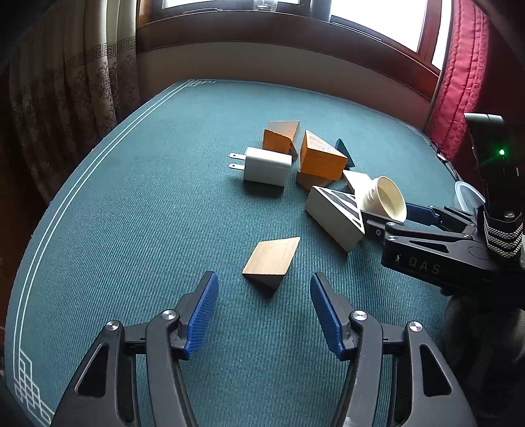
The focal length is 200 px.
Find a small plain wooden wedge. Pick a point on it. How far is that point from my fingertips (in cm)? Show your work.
Where the fingertips would meet: pixel (262, 274), depth: about 13.1 cm
Small plain wooden wedge: pixel (271, 259), depth: about 13.7 cm
Forward = object depth - fingertip depth = 13.7 - 13.1 = 0.6 cm
Right of the fingertips: about 0.6 cm
Down from the fingertips: about -0.9 cm
Straight-line distance = sqrt(forward^2 + right^2 + down^2) = sqrt(0.6^2 + 0.6^2 + (-0.9)^2) = 1.2 cm
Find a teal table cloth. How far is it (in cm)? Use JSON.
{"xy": [131, 213], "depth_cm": 15.7}
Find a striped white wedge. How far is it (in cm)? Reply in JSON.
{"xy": [334, 213], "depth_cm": 15.4}
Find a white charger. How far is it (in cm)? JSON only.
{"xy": [267, 166], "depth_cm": 17.8}
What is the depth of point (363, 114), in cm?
40.8
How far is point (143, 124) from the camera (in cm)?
26.2
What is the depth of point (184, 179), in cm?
19.0
